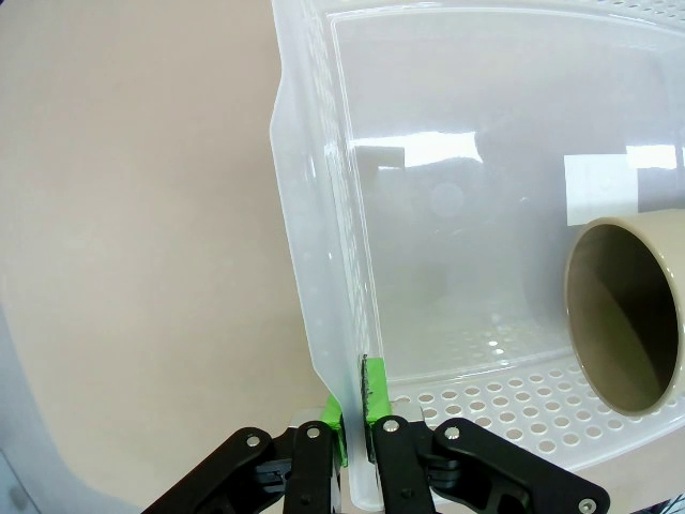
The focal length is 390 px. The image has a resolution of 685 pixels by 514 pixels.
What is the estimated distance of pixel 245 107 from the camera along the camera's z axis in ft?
0.692

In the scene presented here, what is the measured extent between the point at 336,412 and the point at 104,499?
0.429m

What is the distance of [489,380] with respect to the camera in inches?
8.31

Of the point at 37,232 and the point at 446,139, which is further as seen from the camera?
the point at 37,232

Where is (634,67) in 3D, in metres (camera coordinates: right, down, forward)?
(0.176, -0.117, 0.164)

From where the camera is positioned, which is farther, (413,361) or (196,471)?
(413,361)

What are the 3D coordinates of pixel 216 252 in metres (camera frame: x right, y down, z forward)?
(-0.078, -0.006, 0.234)

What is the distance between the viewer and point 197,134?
220 millimetres

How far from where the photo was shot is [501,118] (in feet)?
0.590

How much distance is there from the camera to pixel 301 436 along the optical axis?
0.317 ft

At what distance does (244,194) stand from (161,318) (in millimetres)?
112

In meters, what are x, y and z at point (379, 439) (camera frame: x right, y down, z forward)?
(0.010, 0.047, 0.094)

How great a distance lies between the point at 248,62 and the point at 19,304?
32.7cm

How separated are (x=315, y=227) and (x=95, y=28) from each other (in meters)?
0.276

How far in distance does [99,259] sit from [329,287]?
234mm

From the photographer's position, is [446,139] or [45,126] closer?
[446,139]

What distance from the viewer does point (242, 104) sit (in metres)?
0.211

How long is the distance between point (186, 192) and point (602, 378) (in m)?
0.261

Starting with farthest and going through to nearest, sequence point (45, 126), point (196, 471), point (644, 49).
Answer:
point (45, 126), point (644, 49), point (196, 471)

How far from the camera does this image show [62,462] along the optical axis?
341mm

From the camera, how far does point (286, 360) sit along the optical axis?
0.241 metres

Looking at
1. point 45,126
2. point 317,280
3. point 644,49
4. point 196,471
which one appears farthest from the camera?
point 45,126

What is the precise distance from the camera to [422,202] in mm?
199
